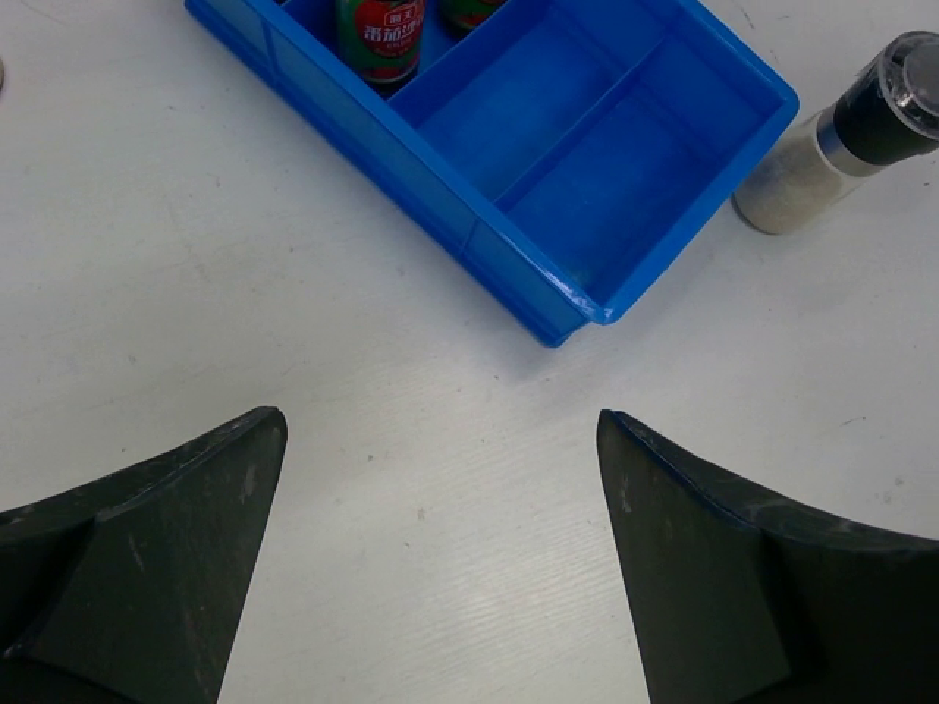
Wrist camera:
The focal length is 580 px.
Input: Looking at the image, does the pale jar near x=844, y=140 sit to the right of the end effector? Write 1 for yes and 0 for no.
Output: 1
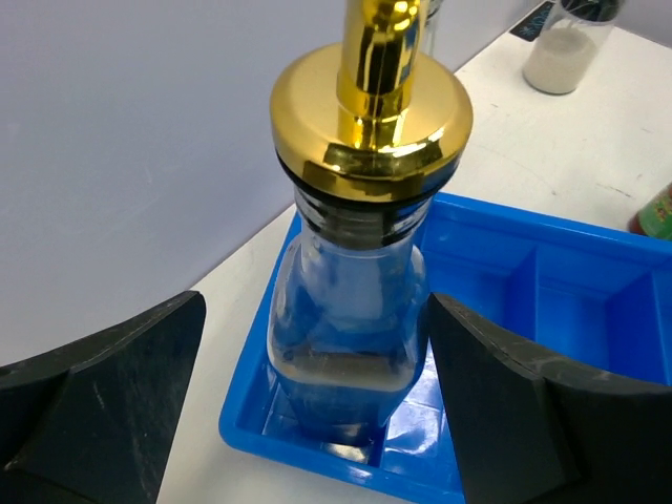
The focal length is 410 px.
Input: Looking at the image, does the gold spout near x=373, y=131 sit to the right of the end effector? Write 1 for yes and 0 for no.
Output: 1
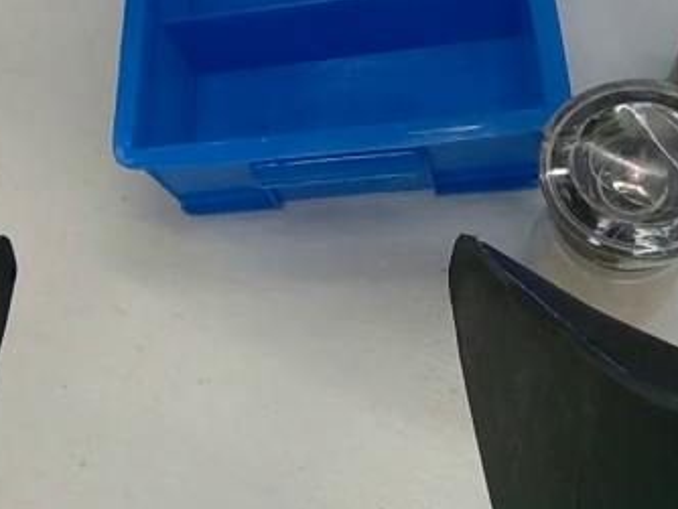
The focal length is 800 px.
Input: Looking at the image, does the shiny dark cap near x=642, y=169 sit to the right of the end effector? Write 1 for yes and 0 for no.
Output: 1
